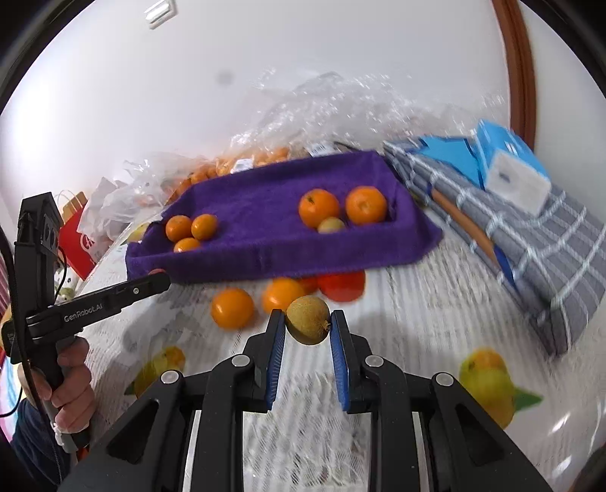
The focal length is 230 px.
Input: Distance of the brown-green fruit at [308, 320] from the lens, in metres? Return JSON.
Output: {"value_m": 0.111}
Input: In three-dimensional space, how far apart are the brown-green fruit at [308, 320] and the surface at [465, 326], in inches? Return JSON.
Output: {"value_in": 4.7}
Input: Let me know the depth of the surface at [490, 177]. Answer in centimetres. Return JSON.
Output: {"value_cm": 19.2}
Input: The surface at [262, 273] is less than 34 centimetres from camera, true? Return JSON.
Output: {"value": true}
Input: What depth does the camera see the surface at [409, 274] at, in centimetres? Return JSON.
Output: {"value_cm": 18.5}
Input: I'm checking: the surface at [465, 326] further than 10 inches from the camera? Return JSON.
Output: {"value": false}
